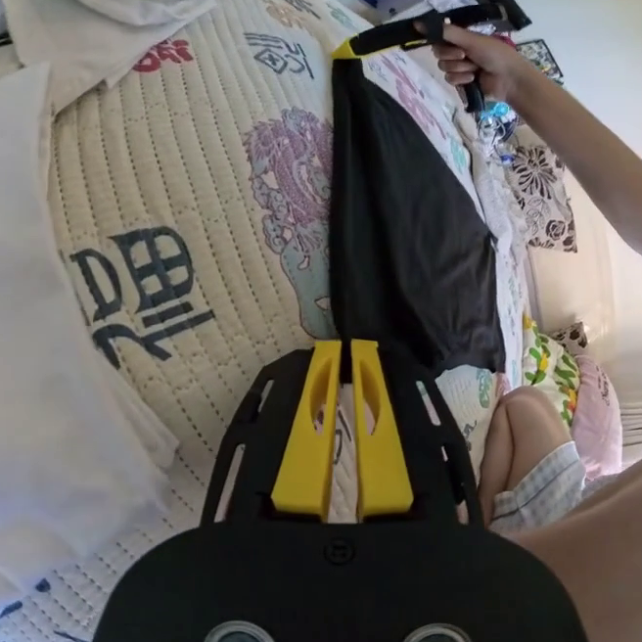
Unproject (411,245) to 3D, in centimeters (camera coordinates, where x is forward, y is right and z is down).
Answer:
(26.0, 9.0, -7.7)

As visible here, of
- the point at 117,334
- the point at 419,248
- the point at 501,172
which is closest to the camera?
the point at 117,334

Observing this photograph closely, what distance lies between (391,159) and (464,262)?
21.5cm

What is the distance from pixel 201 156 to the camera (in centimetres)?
13.3

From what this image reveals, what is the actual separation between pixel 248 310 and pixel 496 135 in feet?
5.305

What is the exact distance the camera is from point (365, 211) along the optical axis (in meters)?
0.217

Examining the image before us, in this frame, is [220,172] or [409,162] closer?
[220,172]

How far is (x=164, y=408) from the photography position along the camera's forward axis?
4.31 inches

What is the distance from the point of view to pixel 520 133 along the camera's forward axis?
1198mm

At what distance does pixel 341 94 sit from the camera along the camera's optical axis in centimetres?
21.8

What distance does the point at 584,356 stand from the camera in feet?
3.785

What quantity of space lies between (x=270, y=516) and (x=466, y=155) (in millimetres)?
905

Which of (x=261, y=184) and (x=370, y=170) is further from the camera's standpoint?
(x=370, y=170)

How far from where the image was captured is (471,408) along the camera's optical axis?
1.170ft

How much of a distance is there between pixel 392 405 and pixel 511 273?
1.093 meters

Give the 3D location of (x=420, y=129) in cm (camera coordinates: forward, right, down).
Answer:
(31.7, 13.3, -27.3)

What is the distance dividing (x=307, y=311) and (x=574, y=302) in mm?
2092

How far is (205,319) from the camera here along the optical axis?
0.424 ft

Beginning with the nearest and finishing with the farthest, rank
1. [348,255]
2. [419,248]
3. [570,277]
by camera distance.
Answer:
[348,255], [419,248], [570,277]

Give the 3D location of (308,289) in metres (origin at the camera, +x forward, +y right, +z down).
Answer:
(0.174, -0.008, -0.020)

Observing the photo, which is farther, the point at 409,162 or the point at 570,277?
the point at 570,277

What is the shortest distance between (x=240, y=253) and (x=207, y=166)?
5.5cm

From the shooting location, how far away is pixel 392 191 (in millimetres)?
242
